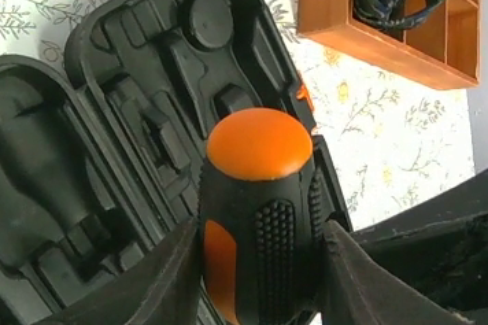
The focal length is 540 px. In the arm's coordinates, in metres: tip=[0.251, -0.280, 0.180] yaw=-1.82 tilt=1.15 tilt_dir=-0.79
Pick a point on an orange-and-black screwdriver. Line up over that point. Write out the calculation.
Orange-and-black screwdriver: at (258, 224)
Where the gripper would land: (14, 204)
Gap right in the picture: about -0.028 m, after correcting for the viewing angle (in raw pixels, the point is right of the landing spot)
Gap up in the picture: about 0.005 m, after correcting for the viewing angle (in raw pixels, the point is below the landing spot)
Picture right, in the arm's axes = (cos(yaw), sin(yaw)) = (cos(-1.82), sin(-1.82)) = (-0.247, -0.969)
Picture up, in the arm's axes = (-sin(yaw), cos(yaw)) = (0.969, -0.247)
Move = gap right * picture right + gap up * picture up = -0.028 * (-0.247, -0.969) + 0.005 * (0.969, -0.247) = (0.012, 0.026) m
Goal = tip + move = (0.251, -0.280) + (0.012, 0.026) = (0.263, -0.254) m
Length of the move = sqrt(0.012^2 + 0.026^2) = 0.029 m
Already lined up (within 0.02 m)? 0.029 >= 0.02, so no
